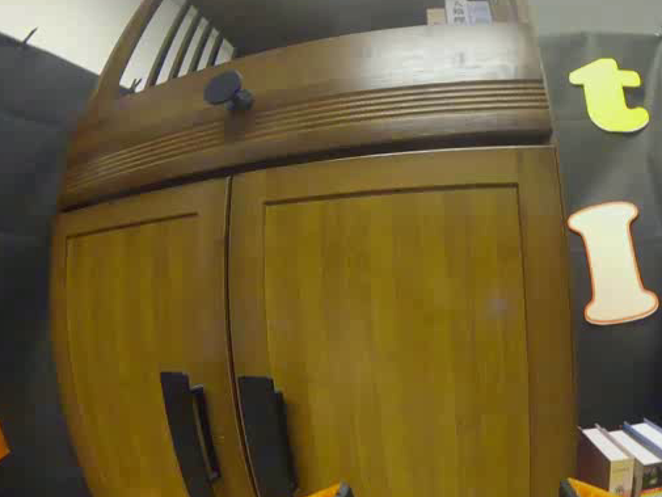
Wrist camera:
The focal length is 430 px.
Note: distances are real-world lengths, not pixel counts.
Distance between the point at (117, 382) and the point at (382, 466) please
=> 0.297 m
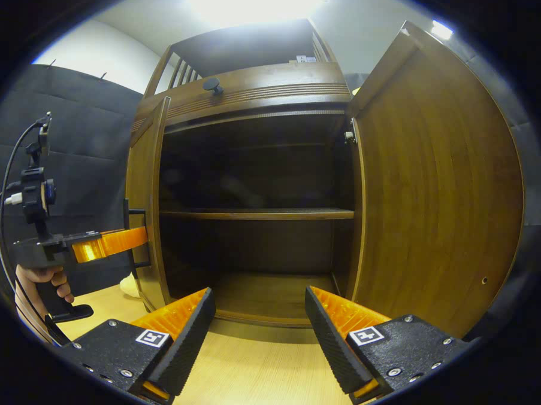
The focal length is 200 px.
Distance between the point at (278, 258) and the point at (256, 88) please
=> 0.623 m
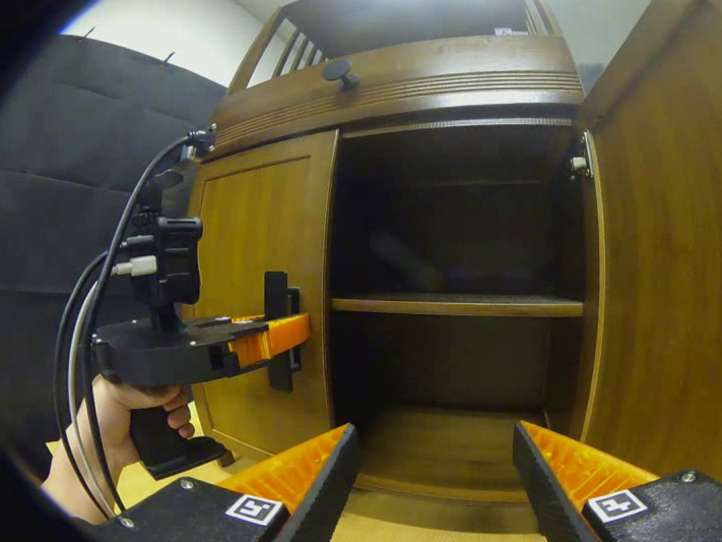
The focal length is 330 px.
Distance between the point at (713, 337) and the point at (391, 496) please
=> 0.512 m
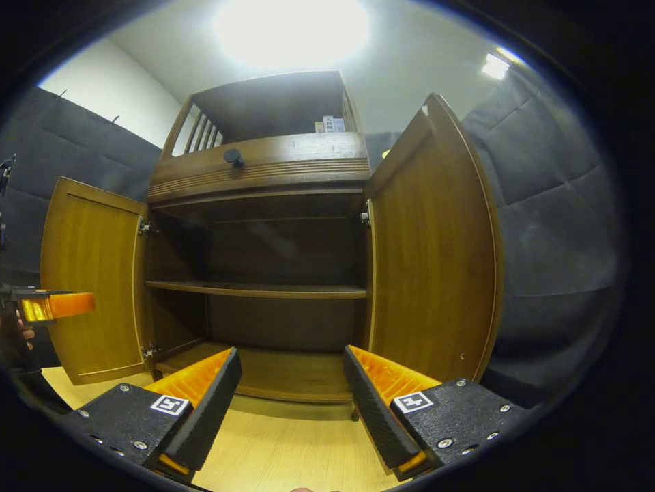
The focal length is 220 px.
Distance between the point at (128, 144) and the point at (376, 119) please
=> 1.616 m
